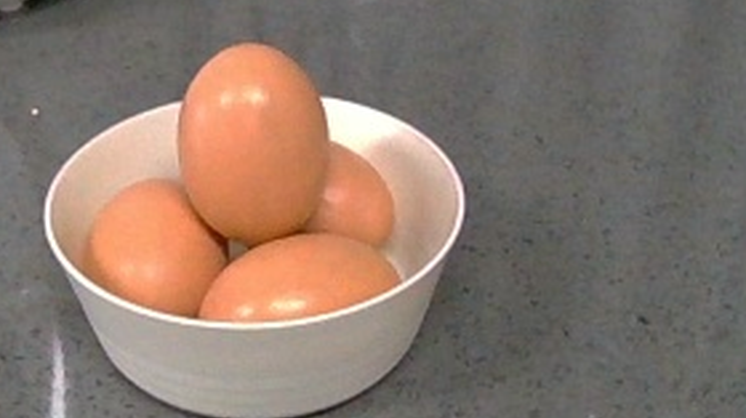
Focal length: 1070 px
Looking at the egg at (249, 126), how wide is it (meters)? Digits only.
0.041

